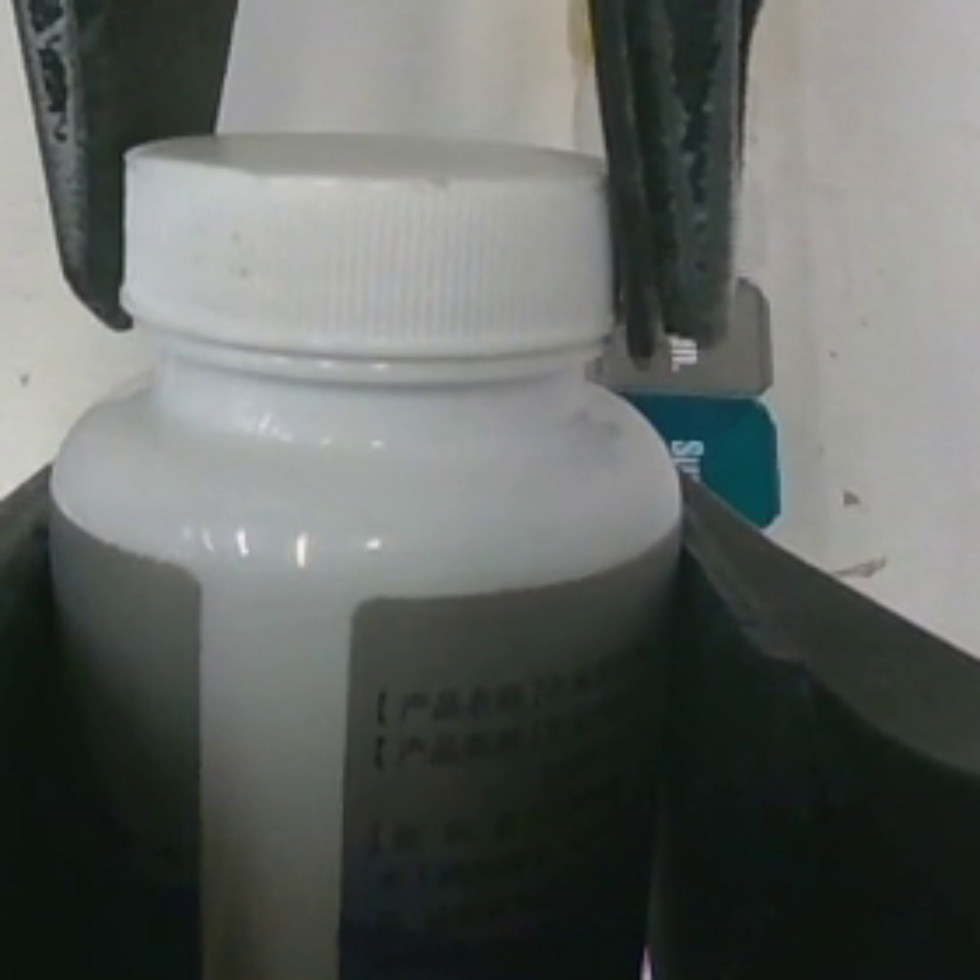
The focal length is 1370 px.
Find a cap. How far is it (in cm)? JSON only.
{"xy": [281, 246], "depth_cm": 9.1}
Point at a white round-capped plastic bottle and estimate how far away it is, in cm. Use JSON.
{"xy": [365, 544], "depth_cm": 9.1}
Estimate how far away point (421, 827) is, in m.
0.092
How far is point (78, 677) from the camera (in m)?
0.103
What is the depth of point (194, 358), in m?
0.097
